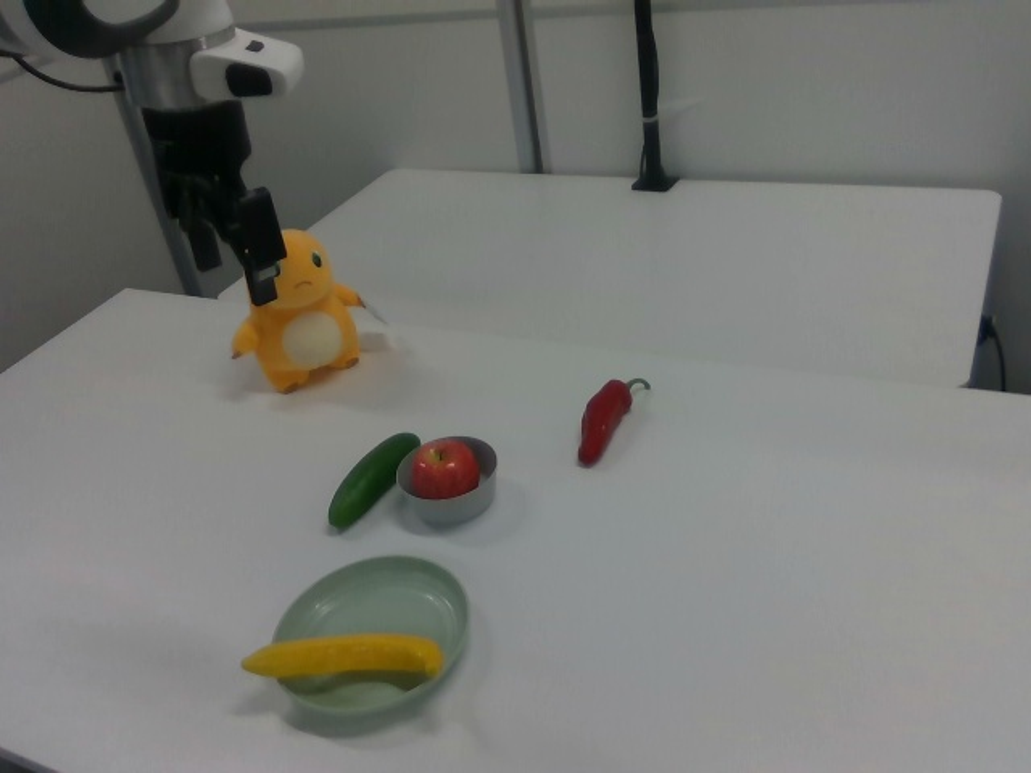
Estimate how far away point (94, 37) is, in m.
0.62
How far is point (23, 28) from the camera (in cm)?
60.9
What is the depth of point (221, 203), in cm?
77.7
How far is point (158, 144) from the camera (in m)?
0.75
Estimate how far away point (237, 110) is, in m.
0.76
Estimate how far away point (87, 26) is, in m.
0.61
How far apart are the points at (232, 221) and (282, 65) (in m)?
0.14
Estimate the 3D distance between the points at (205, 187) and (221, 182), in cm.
2.7
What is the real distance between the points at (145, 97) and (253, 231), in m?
0.12
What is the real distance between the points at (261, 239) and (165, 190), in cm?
11.8
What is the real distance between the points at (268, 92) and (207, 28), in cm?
6.0
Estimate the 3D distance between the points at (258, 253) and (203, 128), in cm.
10.2
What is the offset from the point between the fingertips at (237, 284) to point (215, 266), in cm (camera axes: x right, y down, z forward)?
-2.8, -1.9, 2.8
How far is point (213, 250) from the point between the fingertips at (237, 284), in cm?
4.7
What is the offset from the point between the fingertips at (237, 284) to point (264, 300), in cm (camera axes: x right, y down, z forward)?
3.4, 1.8, -3.9
